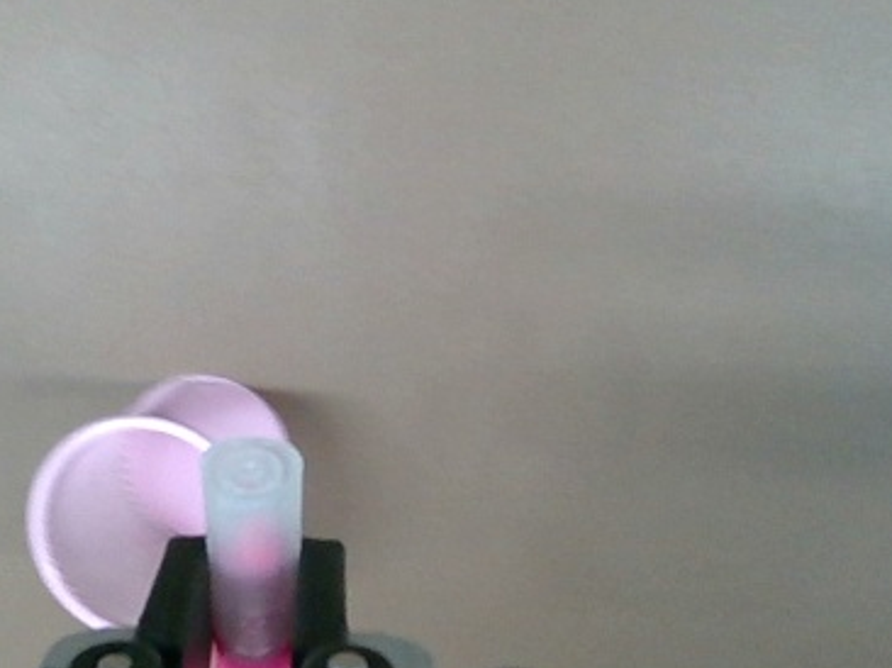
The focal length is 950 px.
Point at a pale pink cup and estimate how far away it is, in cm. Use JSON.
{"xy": [115, 513], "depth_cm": 42.7}
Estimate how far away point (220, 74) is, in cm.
43.2
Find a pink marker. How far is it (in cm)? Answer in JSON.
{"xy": [257, 522], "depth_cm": 14.1}
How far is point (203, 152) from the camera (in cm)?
43.7
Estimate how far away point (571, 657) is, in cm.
43.6
